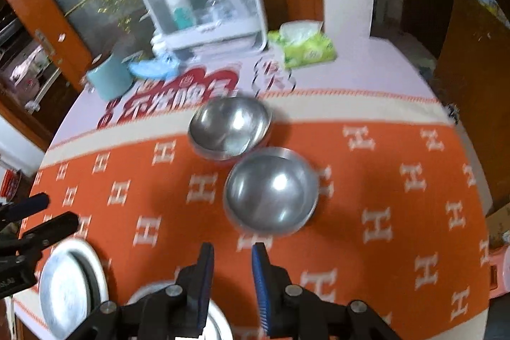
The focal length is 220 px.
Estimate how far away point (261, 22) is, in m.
0.386
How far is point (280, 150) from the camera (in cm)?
27.0
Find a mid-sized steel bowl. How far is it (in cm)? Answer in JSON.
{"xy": [271, 188], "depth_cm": 27.5}
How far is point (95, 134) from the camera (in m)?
0.491
